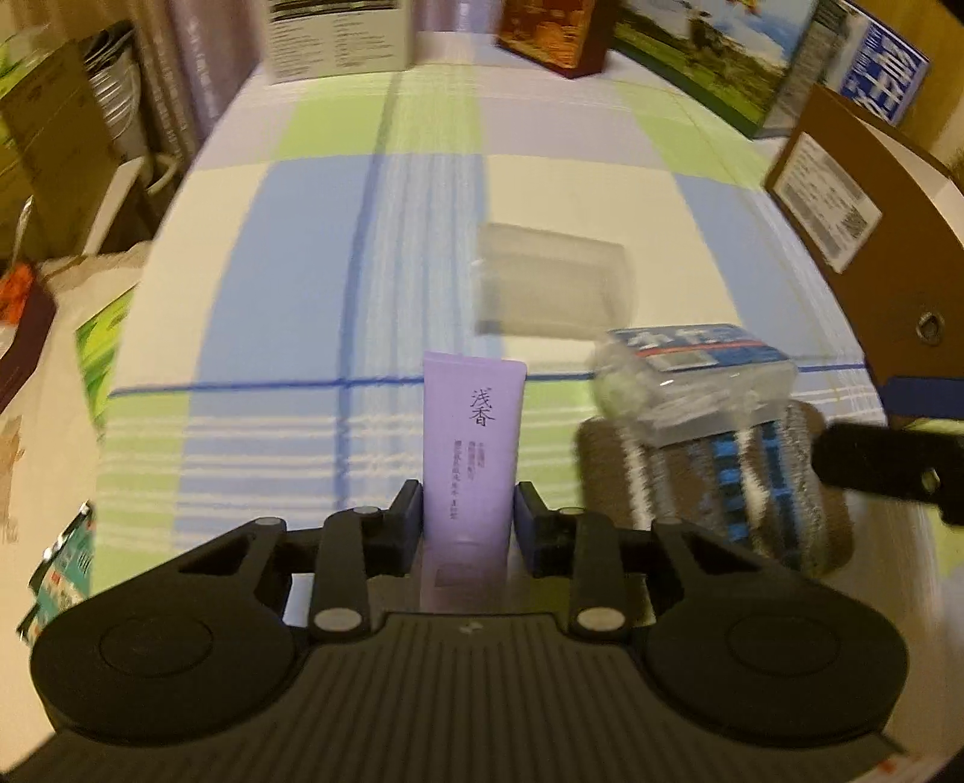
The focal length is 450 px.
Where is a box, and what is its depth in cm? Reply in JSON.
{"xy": [312, 39], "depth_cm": 28.6}
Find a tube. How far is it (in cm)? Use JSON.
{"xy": [473, 398], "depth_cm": 13.3}
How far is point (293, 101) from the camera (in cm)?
30.2
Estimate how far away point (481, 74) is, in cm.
34.6
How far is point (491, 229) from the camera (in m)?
0.24
